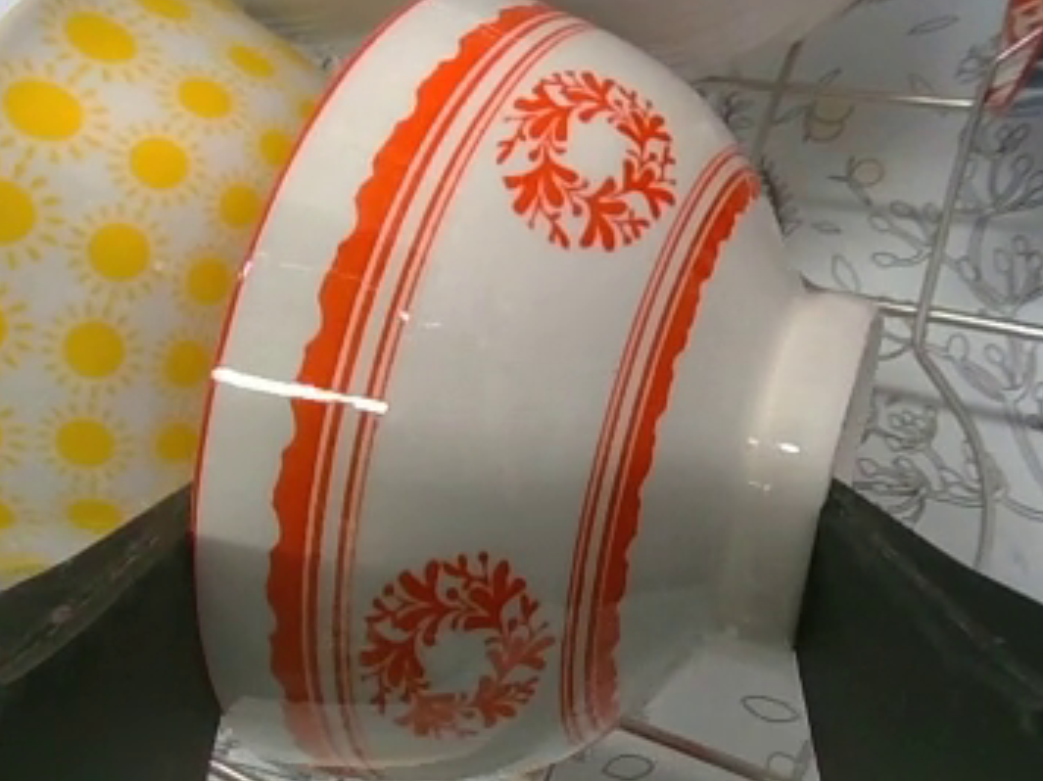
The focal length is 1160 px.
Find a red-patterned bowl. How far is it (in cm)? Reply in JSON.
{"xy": [495, 400], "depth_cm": 11.7}
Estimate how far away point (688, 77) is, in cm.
20.9
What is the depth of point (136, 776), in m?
0.107
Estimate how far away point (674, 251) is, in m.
0.128
